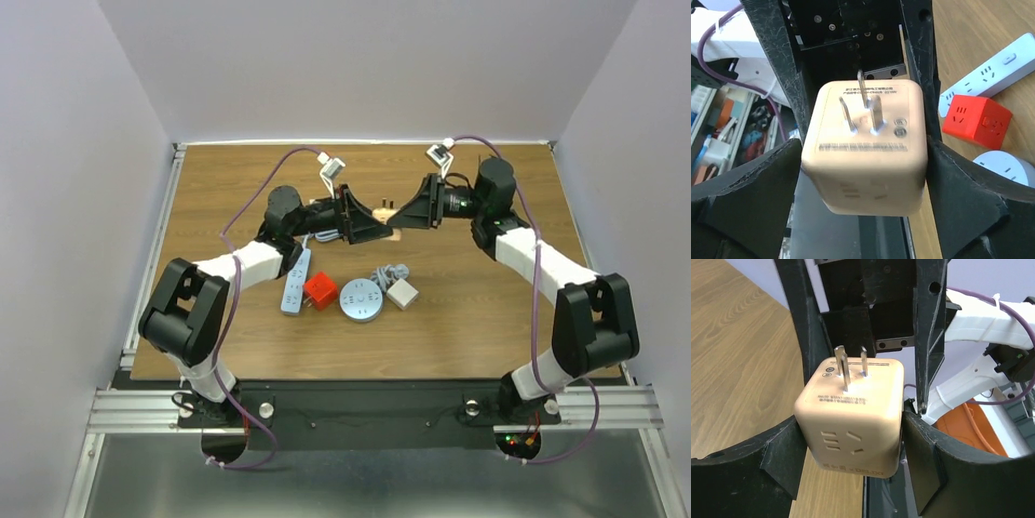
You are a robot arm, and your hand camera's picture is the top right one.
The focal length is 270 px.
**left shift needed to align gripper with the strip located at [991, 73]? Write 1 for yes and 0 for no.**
0

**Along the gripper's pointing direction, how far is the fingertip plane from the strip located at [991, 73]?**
Still 7.8in.

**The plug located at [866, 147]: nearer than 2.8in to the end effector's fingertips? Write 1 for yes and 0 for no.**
1

